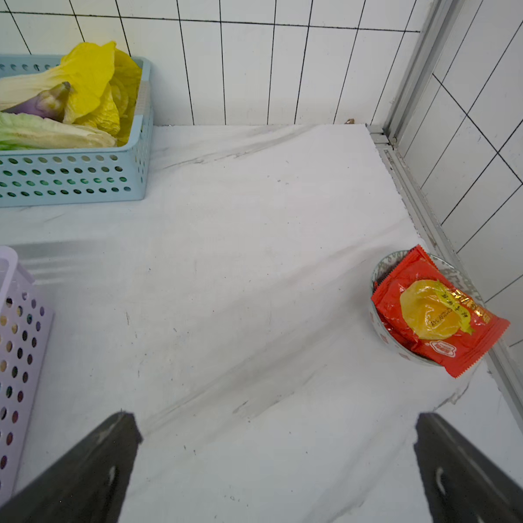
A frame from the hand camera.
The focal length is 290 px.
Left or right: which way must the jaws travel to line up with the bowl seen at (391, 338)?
right
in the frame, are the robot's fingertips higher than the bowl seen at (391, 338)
no
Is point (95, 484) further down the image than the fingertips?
yes
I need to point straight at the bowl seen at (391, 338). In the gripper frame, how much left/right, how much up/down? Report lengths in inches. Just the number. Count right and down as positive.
[+4.1, +3.7]
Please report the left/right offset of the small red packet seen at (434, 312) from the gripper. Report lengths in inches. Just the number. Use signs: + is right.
+6.0
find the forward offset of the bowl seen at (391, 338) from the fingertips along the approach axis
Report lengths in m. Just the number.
0.152
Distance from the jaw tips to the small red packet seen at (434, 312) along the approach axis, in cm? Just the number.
17.4
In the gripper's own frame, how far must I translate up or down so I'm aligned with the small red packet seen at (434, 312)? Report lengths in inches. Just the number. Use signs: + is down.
+3.2
